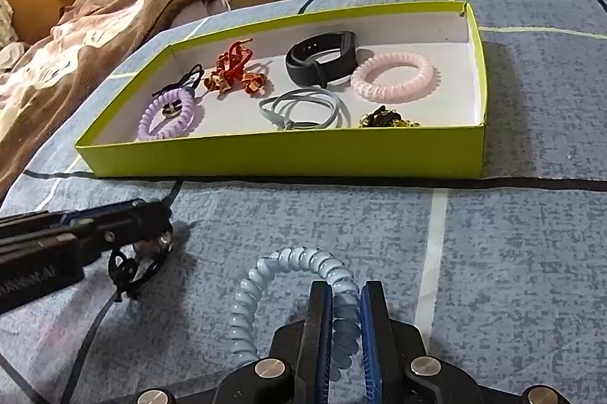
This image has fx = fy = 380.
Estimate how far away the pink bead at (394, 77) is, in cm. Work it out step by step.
Physical size ≈ 5.2 cm
Endpoints: (351, 77), (433, 77)
Size in the image = 433 - 351 = 82 px
Depth = focal length × physical size / size in the image = 380 × 5.2 / 82 = 24.1 cm
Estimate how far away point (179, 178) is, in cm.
22.5
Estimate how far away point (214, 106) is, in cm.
27.0
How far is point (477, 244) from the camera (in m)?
0.150
